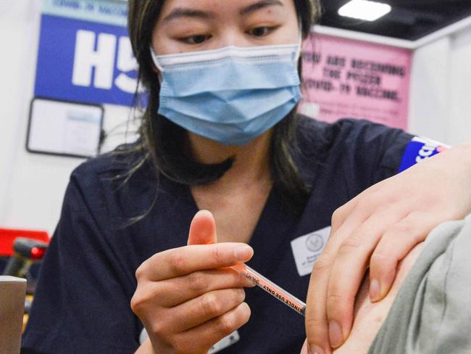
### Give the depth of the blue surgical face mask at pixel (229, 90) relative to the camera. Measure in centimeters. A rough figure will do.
~80 cm

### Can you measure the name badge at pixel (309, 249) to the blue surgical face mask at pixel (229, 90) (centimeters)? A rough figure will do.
~18 cm

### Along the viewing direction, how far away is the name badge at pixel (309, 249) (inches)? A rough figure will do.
~31 in

